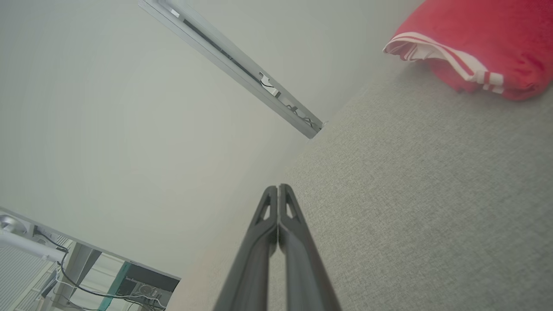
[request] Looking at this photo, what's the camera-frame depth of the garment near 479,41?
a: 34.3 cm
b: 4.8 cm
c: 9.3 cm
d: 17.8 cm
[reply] d: 17.8 cm
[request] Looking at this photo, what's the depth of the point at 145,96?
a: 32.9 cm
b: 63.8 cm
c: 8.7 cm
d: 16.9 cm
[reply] b: 63.8 cm
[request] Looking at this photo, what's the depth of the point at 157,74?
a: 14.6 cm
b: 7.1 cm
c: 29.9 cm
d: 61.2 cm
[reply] d: 61.2 cm
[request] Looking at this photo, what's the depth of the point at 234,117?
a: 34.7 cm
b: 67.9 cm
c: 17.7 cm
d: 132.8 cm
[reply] b: 67.9 cm
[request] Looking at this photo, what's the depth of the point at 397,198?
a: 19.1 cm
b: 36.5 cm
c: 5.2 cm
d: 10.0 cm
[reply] a: 19.1 cm
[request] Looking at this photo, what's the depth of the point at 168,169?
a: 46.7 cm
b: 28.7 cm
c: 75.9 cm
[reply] c: 75.9 cm
